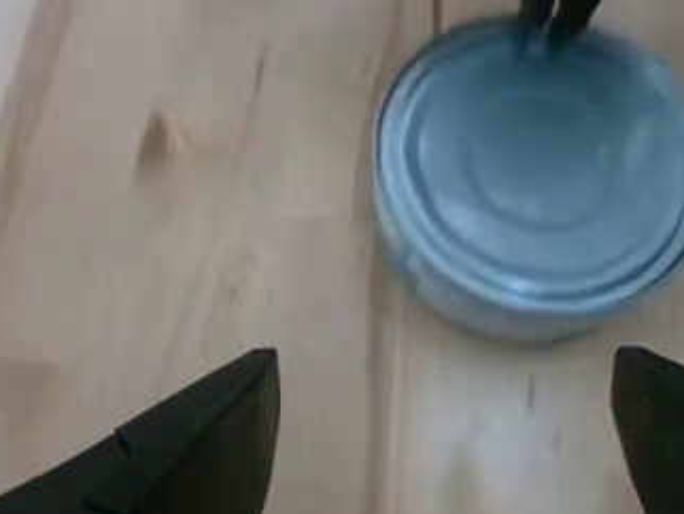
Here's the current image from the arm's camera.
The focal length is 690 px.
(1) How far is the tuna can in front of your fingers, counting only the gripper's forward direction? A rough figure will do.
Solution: 3 inches
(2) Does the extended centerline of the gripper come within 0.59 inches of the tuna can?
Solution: no
